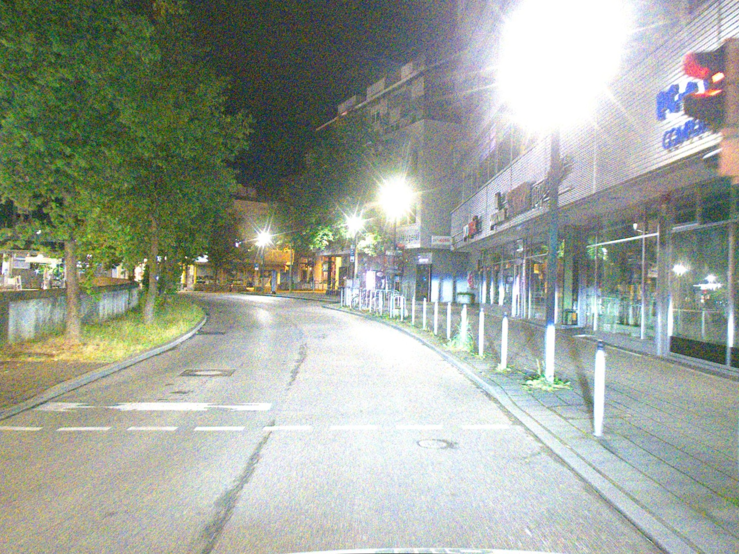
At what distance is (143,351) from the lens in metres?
15.1

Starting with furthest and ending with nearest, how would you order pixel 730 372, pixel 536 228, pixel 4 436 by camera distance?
pixel 536 228 > pixel 730 372 > pixel 4 436

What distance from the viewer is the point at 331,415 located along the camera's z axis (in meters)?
8.72

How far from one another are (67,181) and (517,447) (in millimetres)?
10518

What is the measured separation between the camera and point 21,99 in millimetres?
14133

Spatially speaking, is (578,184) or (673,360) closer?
(673,360)

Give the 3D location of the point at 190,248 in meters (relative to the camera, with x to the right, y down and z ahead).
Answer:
(-7.10, -1.11, 29.99)

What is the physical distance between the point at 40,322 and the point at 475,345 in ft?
31.4

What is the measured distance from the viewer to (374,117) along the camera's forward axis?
57.8m

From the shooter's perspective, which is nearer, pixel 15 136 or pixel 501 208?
pixel 15 136

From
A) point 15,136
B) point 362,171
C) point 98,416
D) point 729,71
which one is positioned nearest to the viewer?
point 729,71

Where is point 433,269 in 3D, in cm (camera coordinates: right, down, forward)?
(411, -47, 4722)

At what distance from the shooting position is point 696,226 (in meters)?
13.5

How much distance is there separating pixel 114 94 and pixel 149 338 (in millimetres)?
7061

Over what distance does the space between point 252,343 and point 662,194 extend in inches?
393

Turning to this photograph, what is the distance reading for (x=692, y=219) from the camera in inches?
574

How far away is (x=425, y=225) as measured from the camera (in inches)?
1836

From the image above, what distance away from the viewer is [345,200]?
52334 millimetres

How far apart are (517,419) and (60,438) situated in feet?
15.6

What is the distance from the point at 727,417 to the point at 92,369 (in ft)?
30.1

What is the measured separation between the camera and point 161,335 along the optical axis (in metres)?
18.6

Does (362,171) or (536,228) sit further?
(362,171)

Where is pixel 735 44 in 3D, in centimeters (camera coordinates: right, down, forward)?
(241, -146, 481)
